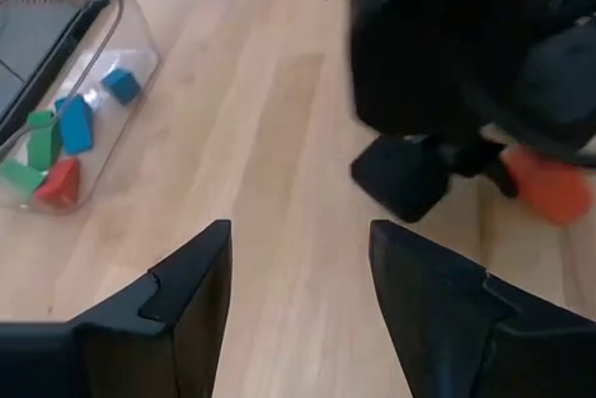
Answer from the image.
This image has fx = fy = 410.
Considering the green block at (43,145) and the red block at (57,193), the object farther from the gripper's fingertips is the green block.
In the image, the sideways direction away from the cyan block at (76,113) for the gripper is right.
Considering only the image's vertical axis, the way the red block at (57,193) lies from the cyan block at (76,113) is down.
